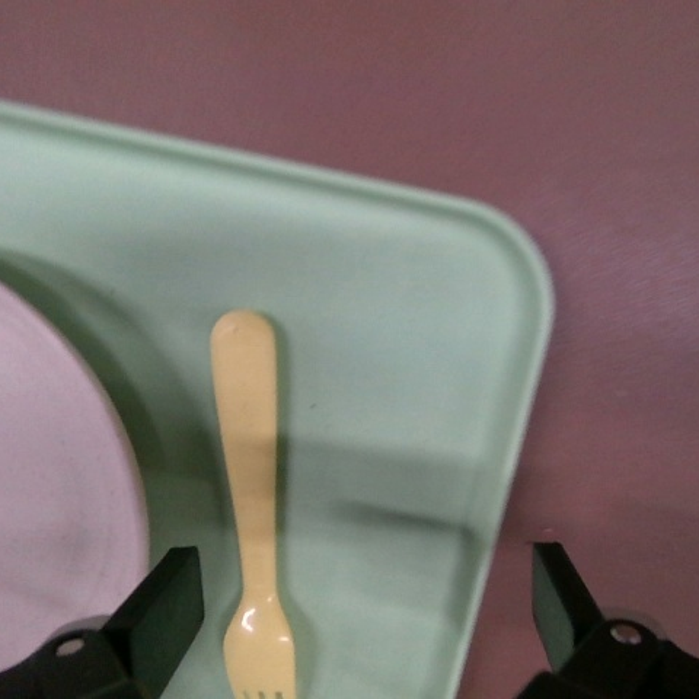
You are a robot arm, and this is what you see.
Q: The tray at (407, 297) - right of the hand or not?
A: yes
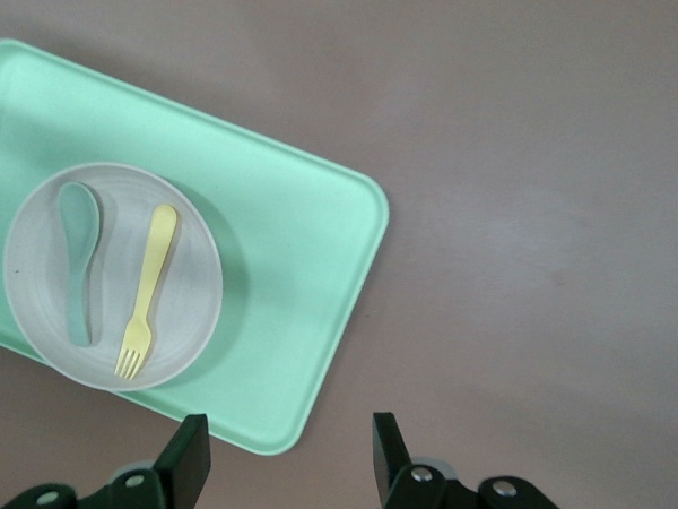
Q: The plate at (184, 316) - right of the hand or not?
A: no
